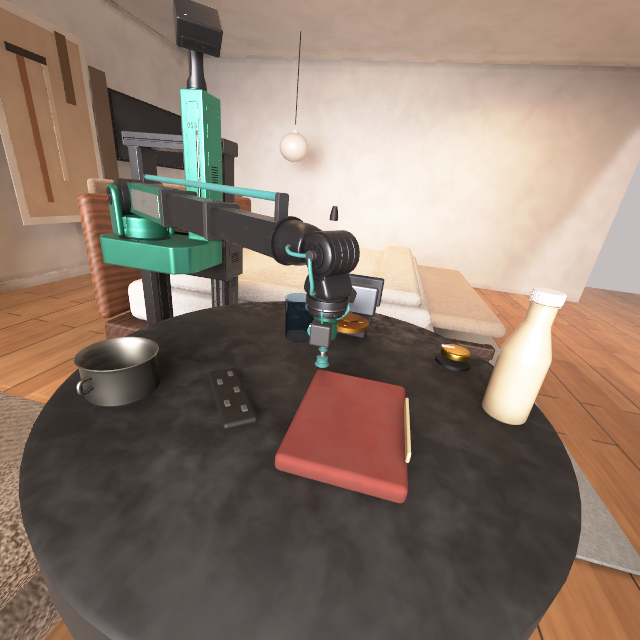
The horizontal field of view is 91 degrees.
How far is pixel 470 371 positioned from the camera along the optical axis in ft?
2.187

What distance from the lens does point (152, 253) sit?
3.298 ft

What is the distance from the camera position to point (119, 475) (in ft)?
1.175

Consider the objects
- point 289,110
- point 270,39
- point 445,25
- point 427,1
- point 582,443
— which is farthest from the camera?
point 289,110

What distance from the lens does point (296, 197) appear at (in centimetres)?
502.6

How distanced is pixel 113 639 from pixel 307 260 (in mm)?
413

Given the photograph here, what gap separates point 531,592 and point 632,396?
9.273 feet

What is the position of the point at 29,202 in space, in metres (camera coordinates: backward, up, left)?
(-2.851, 1.076, 2.659)

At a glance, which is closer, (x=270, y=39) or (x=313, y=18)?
(x=313, y=18)

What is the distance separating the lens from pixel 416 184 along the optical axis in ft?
14.961

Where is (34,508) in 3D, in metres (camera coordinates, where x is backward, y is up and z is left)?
(-0.315, -0.190, 0.288)

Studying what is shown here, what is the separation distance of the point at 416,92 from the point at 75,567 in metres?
5.318

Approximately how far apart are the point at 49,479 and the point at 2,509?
15.7 cm

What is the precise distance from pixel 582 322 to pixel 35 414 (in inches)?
191.01

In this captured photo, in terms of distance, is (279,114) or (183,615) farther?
(279,114)

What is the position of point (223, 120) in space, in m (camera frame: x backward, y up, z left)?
(-4.883, 3.127, 1.513)

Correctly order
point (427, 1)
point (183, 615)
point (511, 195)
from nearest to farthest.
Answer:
point (183, 615) → point (427, 1) → point (511, 195)

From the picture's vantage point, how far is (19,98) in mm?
2647

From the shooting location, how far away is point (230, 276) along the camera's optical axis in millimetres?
1274

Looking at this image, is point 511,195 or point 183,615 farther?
point 511,195

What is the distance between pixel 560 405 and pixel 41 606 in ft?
8.310

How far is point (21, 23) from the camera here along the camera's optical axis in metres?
2.573

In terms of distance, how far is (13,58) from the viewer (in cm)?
256.2
